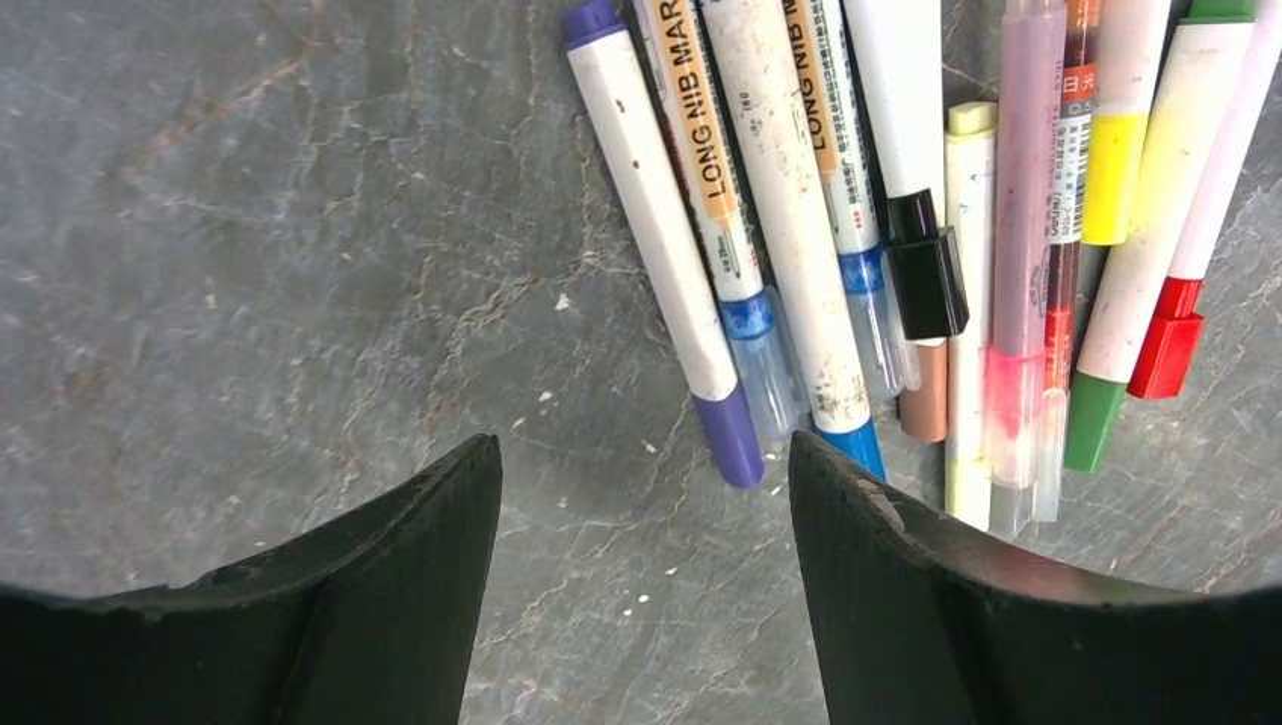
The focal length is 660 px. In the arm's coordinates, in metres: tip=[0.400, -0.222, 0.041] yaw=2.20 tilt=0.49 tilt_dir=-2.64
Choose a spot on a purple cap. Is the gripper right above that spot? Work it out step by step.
Purple cap: at (730, 435)
Where the gripper would land: (636, 394)
Gap right in the image ≈ 0.025 m
Gap up in the image ≈ -0.010 m
Image right, in the arm's axes = (cos(yaw), sin(yaw)) = (cos(2.20), sin(2.20)) = (-0.589, 0.808)
Image up, in the arm's axes = (-sin(yaw), cos(yaw)) = (-0.808, -0.589)
Move = gap right · image right + gap up · image up = 0.025 · (-0.589, 0.808) + (-0.010) · (-0.808, -0.589) = (-0.007, 0.026) m
Target = tip + move = (0.400, -0.222) + (-0.007, 0.026) = (0.393, -0.196) m
Length of the move = √((-0.007)² + 0.026²) = 0.027 m
Lined up (within 0.02 m)? 0.027 ≥ 0.02, so no
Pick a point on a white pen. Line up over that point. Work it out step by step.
White pen: at (665, 257)
Where the gripper would land: (636, 394)
Gap right in the image ≈ 0.007 m
Gap up in the image ≈ 0.039 m
Image right, in the arm's axes = (cos(yaw), sin(yaw)) = (cos(2.20), sin(2.20)) = (-0.589, 0.808)
Image up, in the arm's axes = (-sin(yaw), cos(yaw)) = (-0.808, -0.589)
Move = gap right · image right + gap up · image up = 0.007 · (-0.589, 0.808) + 0.039 · (-0.808, -0.589) = (-0.036, -0.017) m
Target = tip + move = (0.400, -0.222) + (-0.036, -0.017) = (0.364, -0.239) m
Length of the move = √((-0.036)² + (-0.017)²) = 0.040 m
Lined up before the move (within 0.02 m)? 0.040 ≥ 0.02, so no
